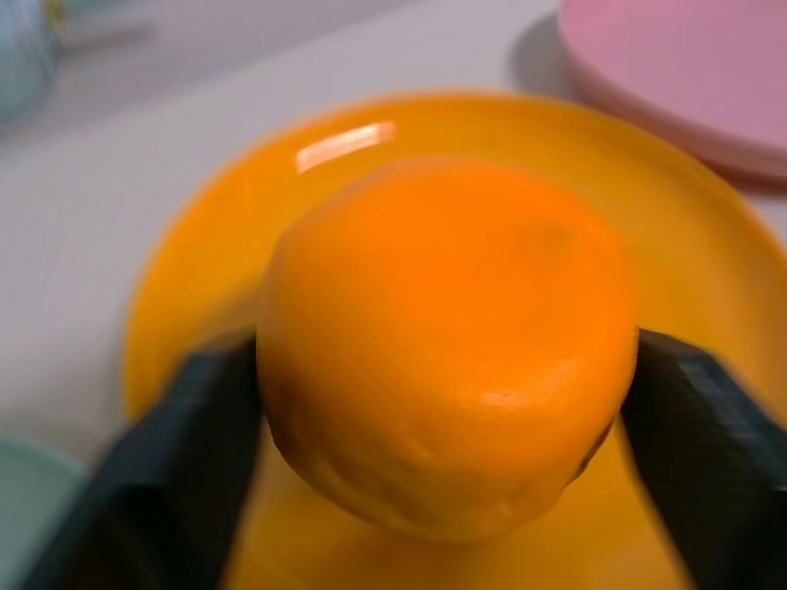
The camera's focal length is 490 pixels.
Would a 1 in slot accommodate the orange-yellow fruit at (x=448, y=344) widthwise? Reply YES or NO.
NO
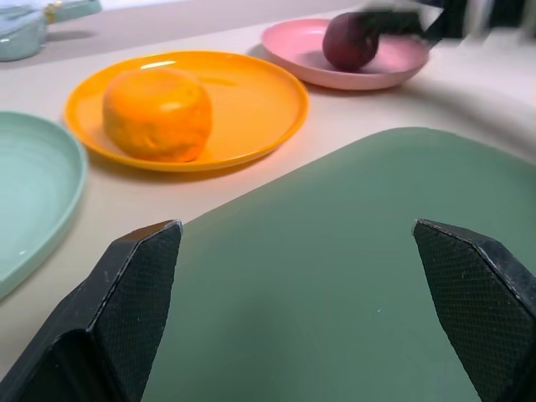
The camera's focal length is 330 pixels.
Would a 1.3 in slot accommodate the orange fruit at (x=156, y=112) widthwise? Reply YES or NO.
NO
